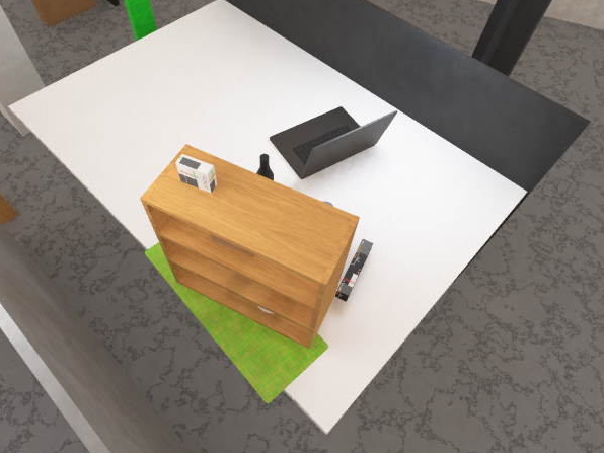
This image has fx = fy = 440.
Is the distance from the camera to the laptop at 322,131 smaller than the distance from the camera to the box at 354,270? Reply YES or NO.
=> NO.
closer to camera: pixel 369,134 or pixel 241,184?
=> Pretty sure it's pixel 241,184.
Please determine how far apart the box at 354,270 and the laptop at 322,131 are. I need it in centimeters.
=> About 64 centimeters.
How far is pixel 67,259 away from pixel 403,350, in centimeters?
=> They're about 179 centimeters apart.
distance from camera to pixel 218,227, in centimeters?
=> About 96 centimeters.
